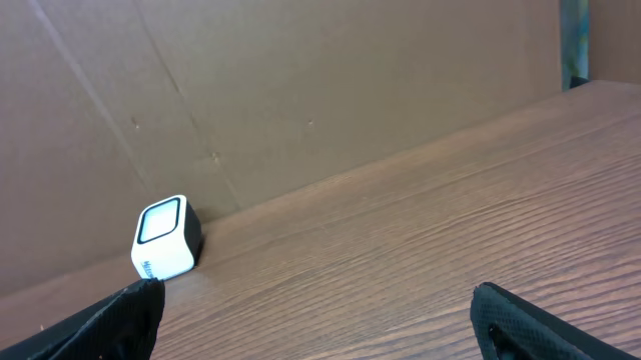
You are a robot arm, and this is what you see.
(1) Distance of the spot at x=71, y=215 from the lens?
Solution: Approximately 64 cm.
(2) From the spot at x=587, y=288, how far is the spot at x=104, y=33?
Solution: Looks like 71 cm.
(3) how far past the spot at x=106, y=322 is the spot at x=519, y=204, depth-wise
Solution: The spot at x=519, y=204 is farther by 32 cm.
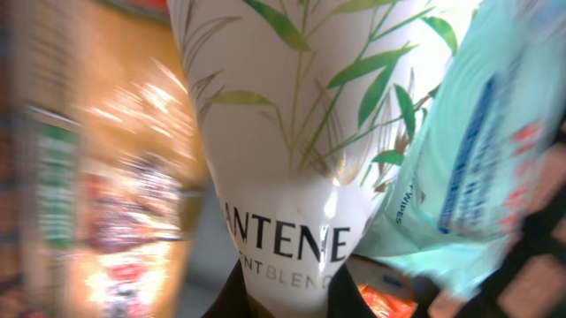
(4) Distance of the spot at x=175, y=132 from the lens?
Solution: Approximately 12 cm.
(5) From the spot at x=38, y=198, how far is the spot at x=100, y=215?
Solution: Looks like 3 cm.
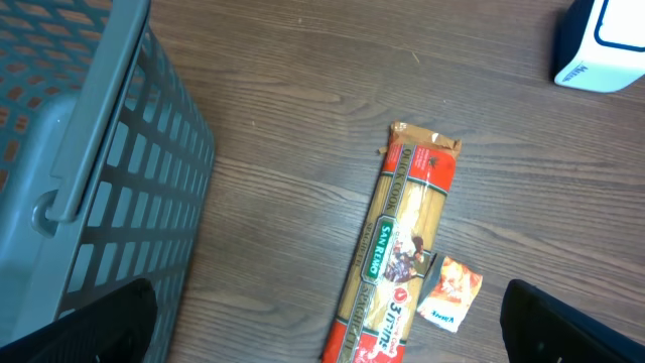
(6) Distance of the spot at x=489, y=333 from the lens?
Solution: Approximately 39 cm.
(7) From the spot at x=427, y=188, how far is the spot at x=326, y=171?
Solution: Looks like 13 cm.
